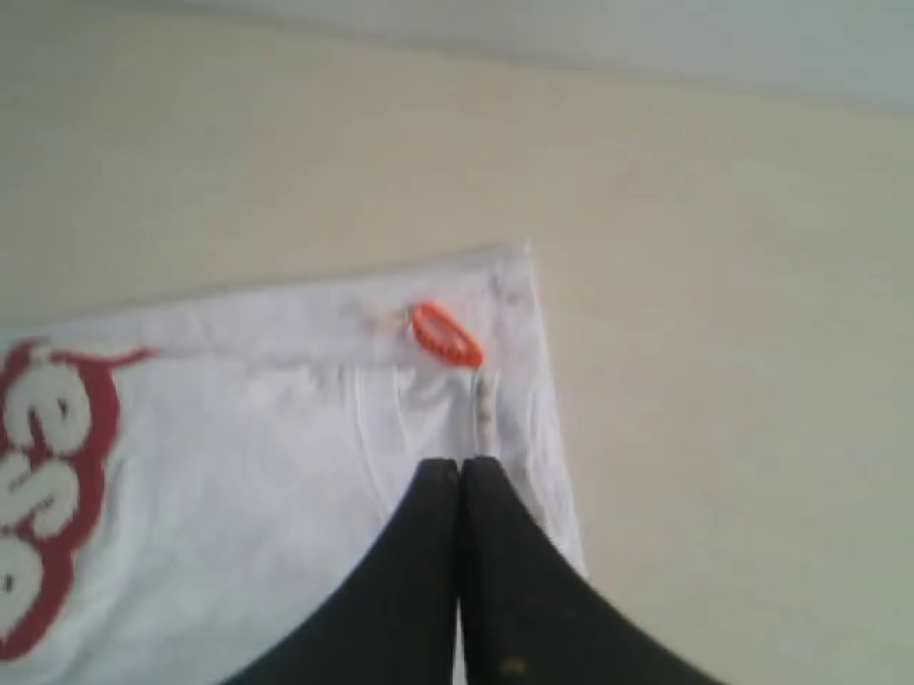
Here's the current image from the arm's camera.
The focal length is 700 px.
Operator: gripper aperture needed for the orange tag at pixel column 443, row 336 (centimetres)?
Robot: 2.1 cm
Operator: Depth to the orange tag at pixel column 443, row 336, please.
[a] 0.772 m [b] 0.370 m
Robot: [b] 0.370 m
